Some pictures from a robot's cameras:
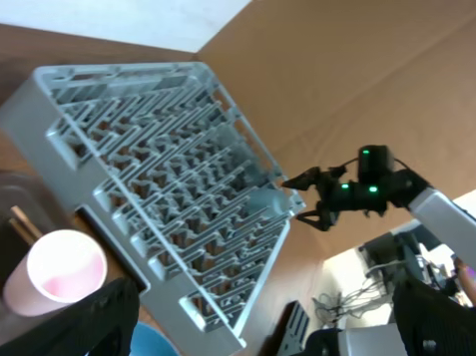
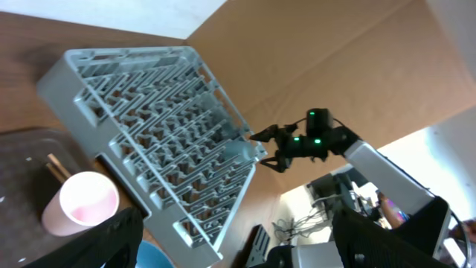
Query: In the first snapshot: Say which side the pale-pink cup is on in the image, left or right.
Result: left
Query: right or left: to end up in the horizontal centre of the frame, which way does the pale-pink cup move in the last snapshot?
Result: right
